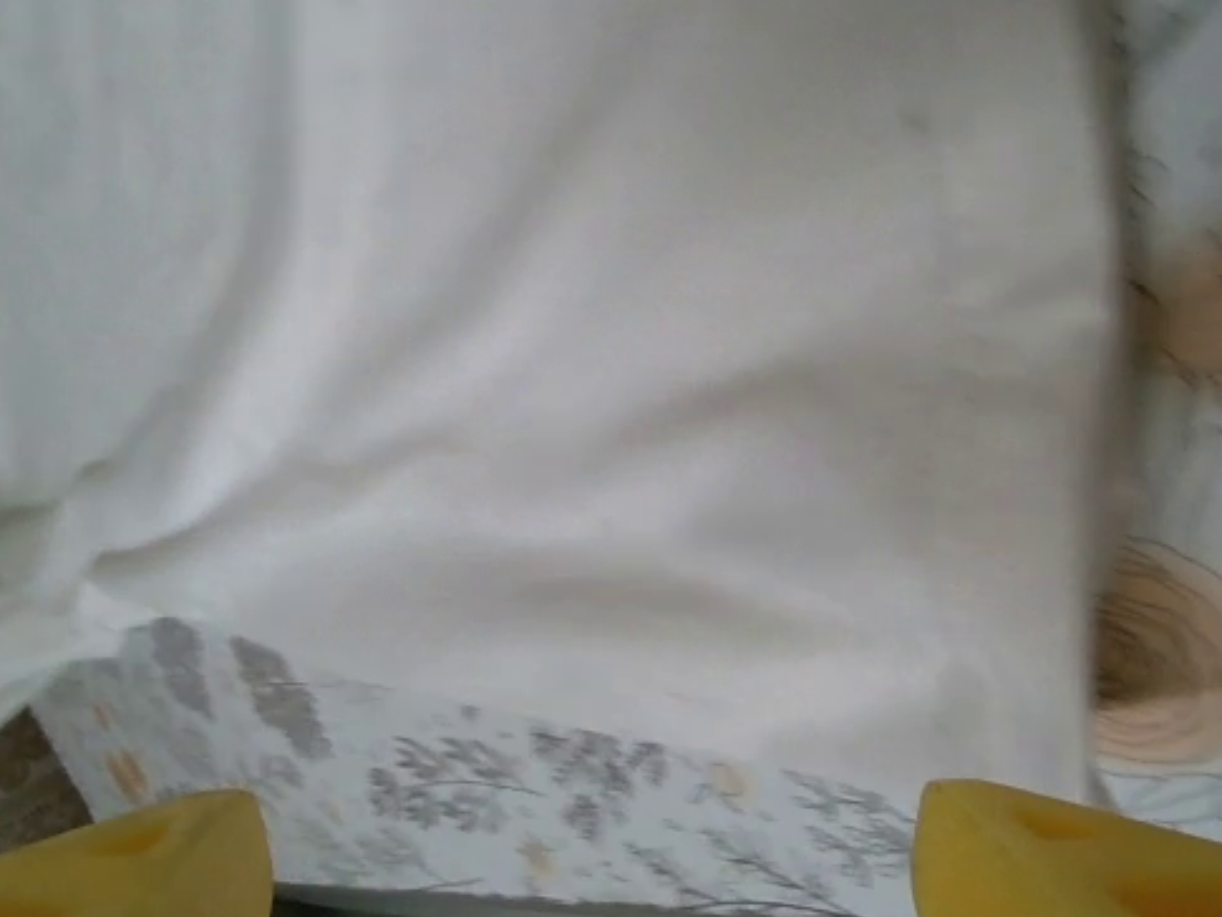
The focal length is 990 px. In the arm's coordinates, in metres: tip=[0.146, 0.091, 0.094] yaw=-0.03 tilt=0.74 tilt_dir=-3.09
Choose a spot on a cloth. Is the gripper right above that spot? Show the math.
Cloth: at (512, 280)
Spot straight below the gripper: (970, 475)
Offset right in the picture ≈ -0.097 m
Offset up in the picture ≈ 0.012 m
Picture right, in the arm's axes = (cos(yaw), sin(yaw)) = (cos(-0.03), sin(-0.03)) = (1.000, -0.030)
Picture up, in the arm's axes = (-sin(yaw), cos(yaw)) = (0.030, 1.000)
Move = offset right * picture right + offset up * picture up = -0.097 * (1.000, -0.030) + 0.012 * (0.030, 1.000) = (-0.097, 0.015) m
New position = tip + move = (0.146, 0.091) + (-0.097, 0.015) = (0.049, 0.106) m
Length of the move = sqrt((-0.097)^2 + 0.015^2) = 0.098 m
Lined up (within 0.02 m)? 0.098 >= 0.02, so no
